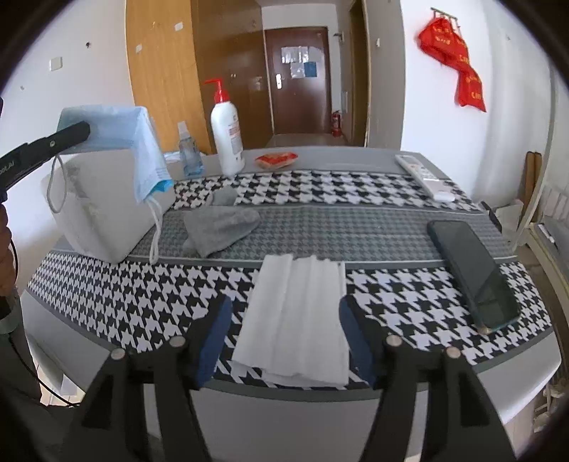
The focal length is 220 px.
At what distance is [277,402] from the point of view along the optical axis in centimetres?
12.1

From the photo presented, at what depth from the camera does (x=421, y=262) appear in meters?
0.204

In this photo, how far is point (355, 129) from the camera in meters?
2.397

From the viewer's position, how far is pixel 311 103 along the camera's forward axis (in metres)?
3.152

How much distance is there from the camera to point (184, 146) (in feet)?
1.307

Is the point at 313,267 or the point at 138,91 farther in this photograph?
the point at 138,91

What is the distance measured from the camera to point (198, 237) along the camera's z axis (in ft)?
0.791

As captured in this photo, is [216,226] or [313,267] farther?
[216,226]

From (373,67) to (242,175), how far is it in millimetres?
1782

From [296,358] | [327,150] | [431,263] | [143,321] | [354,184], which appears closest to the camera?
[296,358]

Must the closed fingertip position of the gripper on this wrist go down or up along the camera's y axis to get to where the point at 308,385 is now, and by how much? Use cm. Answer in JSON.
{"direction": "down", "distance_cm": 6.5}

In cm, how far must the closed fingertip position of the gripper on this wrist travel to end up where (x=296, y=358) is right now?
5.4

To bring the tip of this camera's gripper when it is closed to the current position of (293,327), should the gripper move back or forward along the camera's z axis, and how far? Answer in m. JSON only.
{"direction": "forward", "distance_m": 0.039}

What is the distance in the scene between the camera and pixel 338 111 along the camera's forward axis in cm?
311.6

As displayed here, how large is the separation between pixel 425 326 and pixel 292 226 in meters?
0.188

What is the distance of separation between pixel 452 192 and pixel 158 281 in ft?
1.625

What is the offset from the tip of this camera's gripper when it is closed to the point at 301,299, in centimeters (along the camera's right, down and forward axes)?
(1.3, 1.4, 5.9)

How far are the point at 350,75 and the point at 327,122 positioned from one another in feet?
4.188

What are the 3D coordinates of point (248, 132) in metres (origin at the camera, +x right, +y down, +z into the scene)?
(-0.409, -1.220, 2.198)

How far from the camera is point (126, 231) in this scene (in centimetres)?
24.6

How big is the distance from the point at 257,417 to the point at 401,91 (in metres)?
1.492

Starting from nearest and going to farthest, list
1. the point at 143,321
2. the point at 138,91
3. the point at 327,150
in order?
1. the point at 143,321
2. the point at 327,150
3. the point at 138,91

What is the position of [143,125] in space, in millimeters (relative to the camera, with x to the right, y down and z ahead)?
(-124, -102, 141)

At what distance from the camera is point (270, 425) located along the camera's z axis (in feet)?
0.352

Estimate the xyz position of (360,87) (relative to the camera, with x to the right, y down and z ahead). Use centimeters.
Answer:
(90.4, -183.9, 201.0)

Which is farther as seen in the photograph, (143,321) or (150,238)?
(150,238)

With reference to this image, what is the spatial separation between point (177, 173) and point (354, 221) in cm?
43.7
